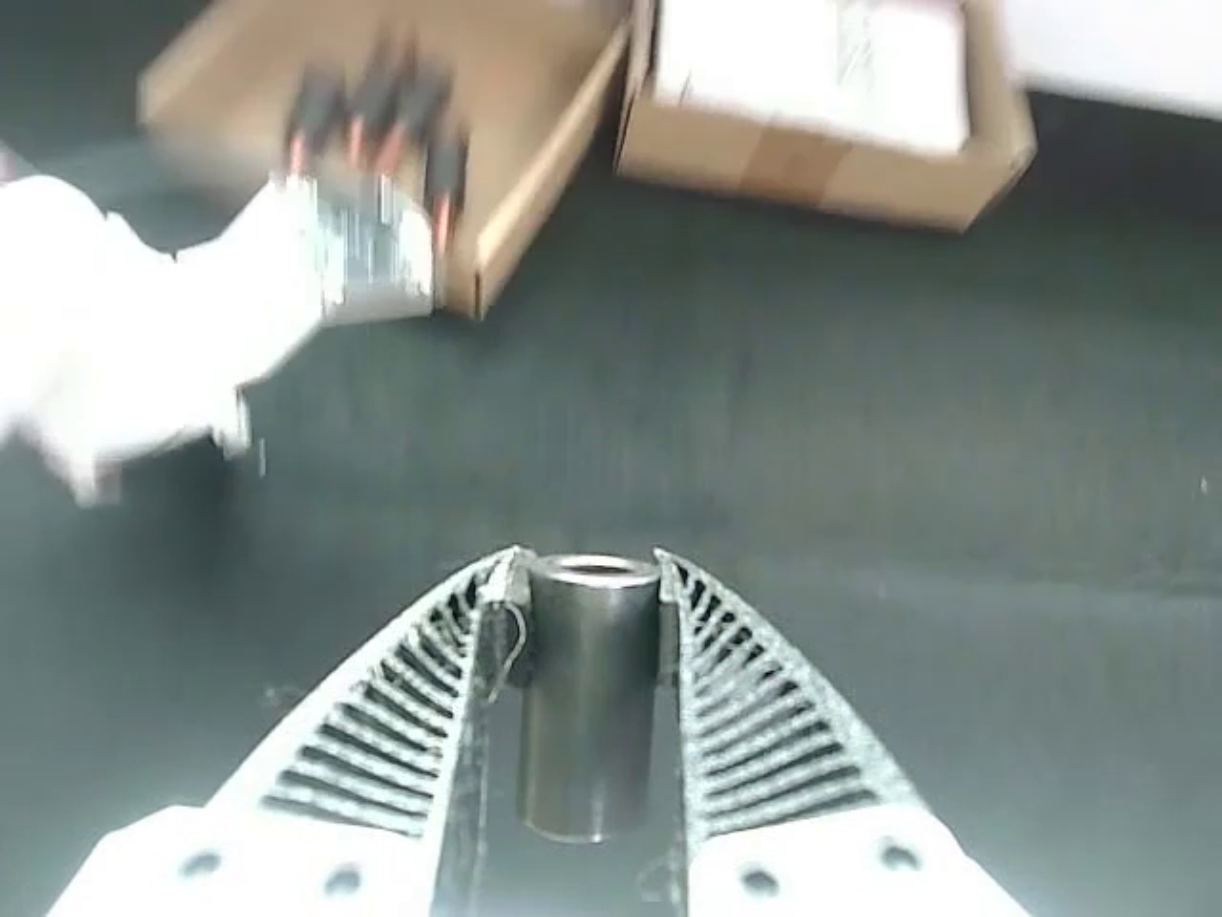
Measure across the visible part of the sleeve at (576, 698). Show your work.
Physical size ≈ 1.9 cm
Edges: (524, 696), (654, 701)
Size in pixels = √((654 − 524)² + (701 − 696)²) = 130 px
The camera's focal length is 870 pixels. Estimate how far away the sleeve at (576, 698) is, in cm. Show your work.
Distance = focal length × physical size / size in pixels = 870 × 1.9 / 130 = 12.7 cm
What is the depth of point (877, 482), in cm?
38.8
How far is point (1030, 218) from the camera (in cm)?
47.0
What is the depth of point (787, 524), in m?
0.373
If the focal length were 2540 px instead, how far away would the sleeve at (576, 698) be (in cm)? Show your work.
Distance = focal length × physical size / size in pixels = 2540 × 1.9 / 130 = 37.1 cm
